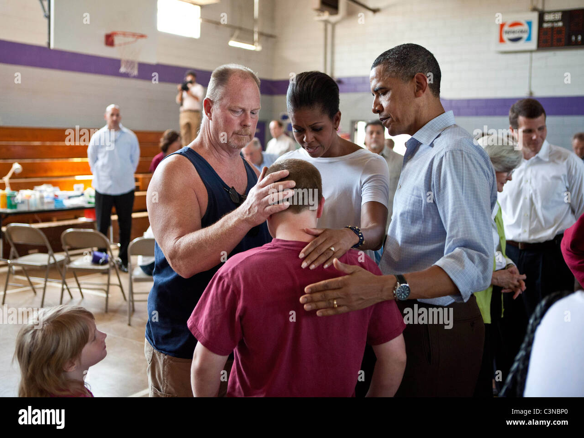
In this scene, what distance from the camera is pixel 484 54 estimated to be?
33.5 ft

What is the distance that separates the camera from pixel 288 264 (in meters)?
1.28

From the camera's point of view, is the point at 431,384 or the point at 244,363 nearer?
the point at 244,363

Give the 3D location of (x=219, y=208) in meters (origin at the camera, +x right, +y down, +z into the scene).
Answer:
(-0.23, -0.03, 1.59)

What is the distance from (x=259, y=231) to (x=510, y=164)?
4.56ft

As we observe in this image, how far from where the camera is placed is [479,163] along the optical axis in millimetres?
1451

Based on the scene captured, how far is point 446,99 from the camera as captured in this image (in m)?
10.5

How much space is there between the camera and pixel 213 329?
127 cm

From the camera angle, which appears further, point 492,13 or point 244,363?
point 492,13

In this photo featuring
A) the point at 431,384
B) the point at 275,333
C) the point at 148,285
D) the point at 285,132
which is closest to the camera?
the point at 275,333

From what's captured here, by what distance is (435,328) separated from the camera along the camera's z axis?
158cm

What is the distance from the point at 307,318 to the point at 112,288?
509 cm

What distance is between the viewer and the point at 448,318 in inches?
62.7

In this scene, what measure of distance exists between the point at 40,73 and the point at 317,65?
627cm

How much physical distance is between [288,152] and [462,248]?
106 cm

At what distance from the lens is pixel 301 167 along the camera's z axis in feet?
4.41

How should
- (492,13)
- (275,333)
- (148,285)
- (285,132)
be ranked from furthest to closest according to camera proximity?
(285,132)
(492,13)
(148,285)
(275,333)

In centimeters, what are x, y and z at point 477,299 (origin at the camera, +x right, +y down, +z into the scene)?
(81, 35, 225)

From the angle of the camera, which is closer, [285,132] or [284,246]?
[284,246]

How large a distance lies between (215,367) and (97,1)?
7.59 meters

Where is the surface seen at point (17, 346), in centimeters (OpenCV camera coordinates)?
(-85, 39, 159)

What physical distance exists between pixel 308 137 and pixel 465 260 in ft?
2.53

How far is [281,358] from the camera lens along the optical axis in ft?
4.18
